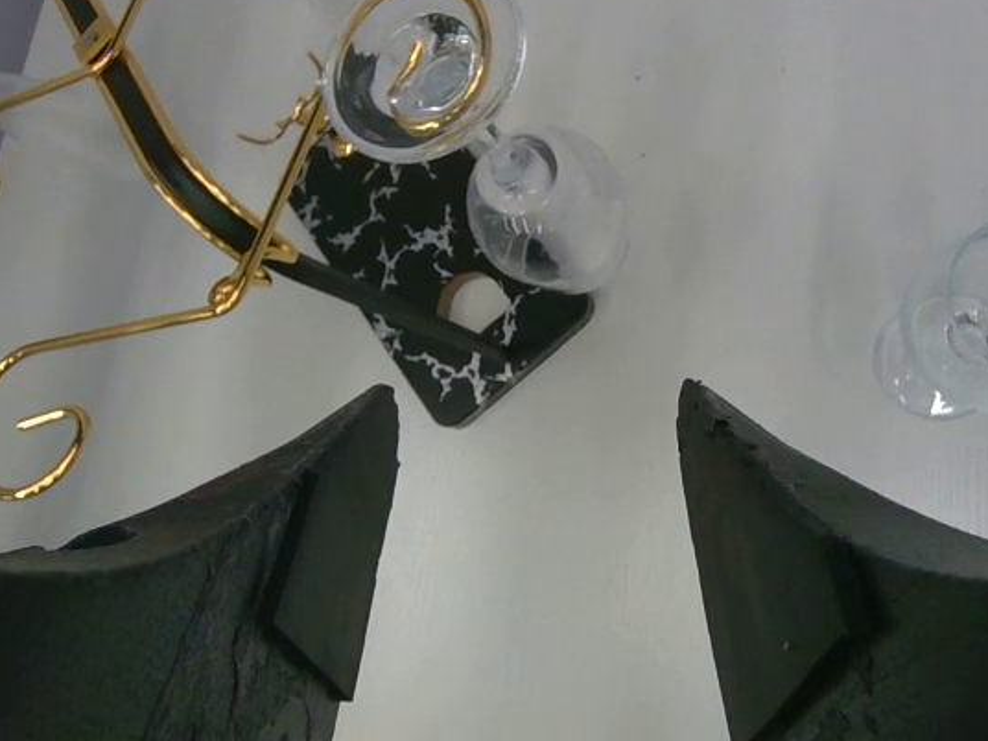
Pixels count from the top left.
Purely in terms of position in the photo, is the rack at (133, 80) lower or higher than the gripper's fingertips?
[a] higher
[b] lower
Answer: [a] higher
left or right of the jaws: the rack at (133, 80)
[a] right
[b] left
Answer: [b] left
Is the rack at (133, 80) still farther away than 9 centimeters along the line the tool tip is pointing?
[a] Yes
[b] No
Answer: [a] Yes
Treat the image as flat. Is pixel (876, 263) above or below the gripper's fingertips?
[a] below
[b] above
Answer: [b] above
